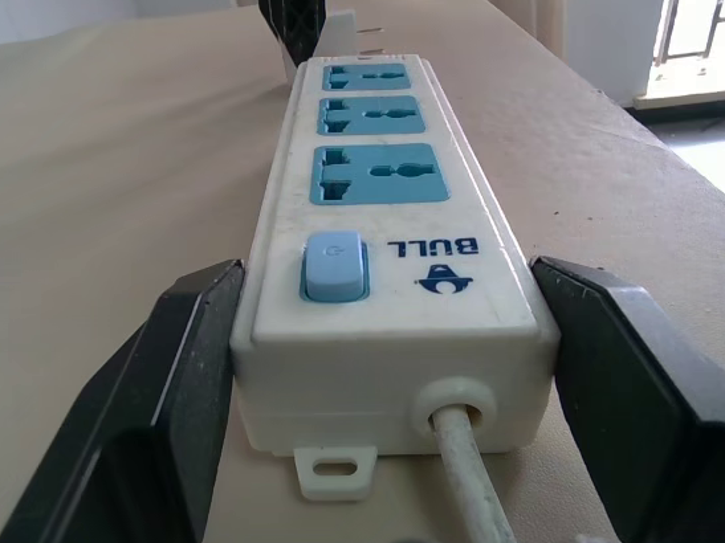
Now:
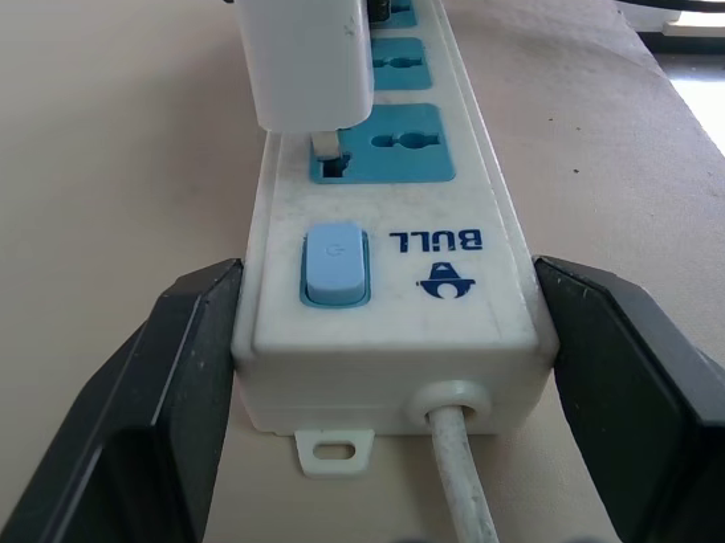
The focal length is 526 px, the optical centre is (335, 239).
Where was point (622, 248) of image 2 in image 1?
hidden
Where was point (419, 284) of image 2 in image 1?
moved
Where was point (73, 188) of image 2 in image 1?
[60, 302]
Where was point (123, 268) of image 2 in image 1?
hidden
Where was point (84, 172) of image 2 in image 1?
[71, 286]
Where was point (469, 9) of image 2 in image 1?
hidden
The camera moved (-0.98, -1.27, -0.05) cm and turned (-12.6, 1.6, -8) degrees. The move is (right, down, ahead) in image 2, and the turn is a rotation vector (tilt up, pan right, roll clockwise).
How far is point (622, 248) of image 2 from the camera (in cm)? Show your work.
Same point in image 1: hidden, so can't triangulate
Depth ≈ 14.5 cm
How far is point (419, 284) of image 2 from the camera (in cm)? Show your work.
Same point in image 1: it moved, so can't triangulate
Depth ≈ 9.8 cm
